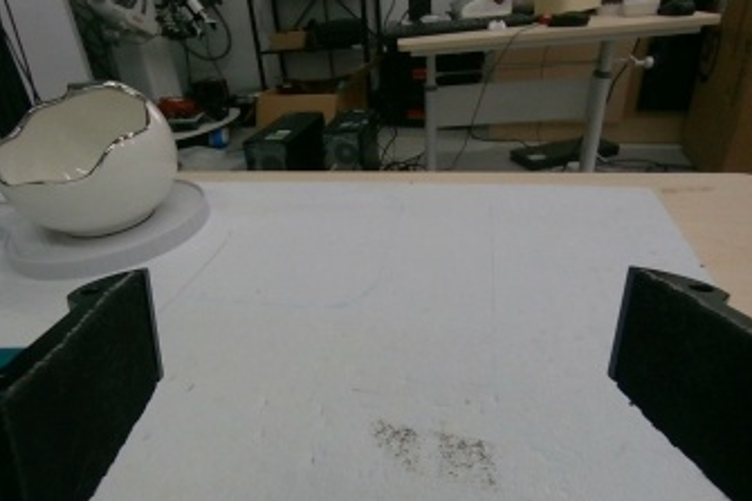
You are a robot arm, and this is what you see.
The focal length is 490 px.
Can I get the width of the bowl located at <63, 162>? Answer: 129 millimetres
